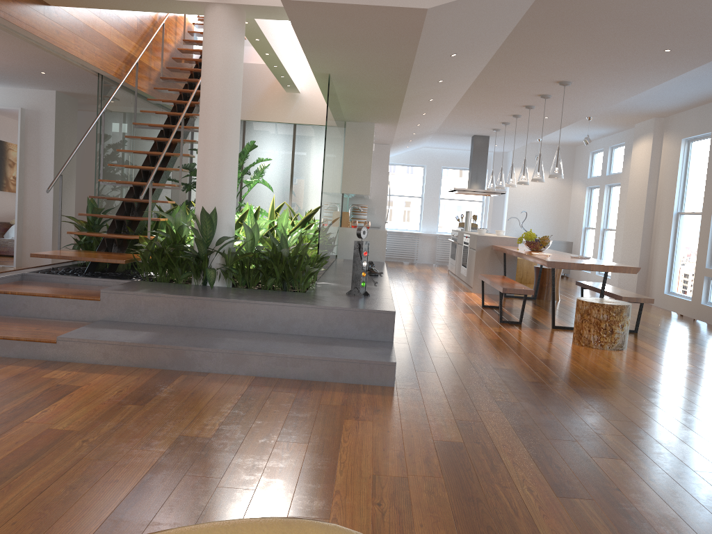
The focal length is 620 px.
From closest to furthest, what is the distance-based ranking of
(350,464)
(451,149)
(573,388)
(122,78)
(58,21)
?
(350,464)
(573,388)
(58,21)
(122,78)
(451,149)

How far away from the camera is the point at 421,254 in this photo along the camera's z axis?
44.9 ft

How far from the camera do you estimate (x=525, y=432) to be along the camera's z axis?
3107mm

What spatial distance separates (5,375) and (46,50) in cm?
337

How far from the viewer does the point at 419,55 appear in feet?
15.6

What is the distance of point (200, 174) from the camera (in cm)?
494

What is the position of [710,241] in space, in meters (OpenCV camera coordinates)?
(4.33, -0.31, 7.53)

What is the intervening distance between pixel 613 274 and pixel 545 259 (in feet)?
16.0

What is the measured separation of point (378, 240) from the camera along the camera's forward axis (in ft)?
28.2

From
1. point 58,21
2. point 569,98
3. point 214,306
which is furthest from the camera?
point 569,98

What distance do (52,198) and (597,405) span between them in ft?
24.0

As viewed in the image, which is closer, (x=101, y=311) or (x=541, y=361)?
(x=101, y=311)

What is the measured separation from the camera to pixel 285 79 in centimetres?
811

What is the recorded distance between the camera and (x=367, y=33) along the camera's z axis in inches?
167

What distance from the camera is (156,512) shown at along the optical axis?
2.06m

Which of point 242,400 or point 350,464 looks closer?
point 350,464

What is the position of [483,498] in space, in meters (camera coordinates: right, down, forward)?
(0.48, 0.88, 2.33)

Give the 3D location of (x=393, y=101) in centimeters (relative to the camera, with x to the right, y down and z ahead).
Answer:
(41, -181, 675)

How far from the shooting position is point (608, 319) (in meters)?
5.33

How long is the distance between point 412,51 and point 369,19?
2.59 feet

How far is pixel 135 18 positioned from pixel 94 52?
1149 mm

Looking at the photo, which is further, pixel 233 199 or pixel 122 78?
pixel 122 78

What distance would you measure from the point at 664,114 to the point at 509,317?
4231 millimetres
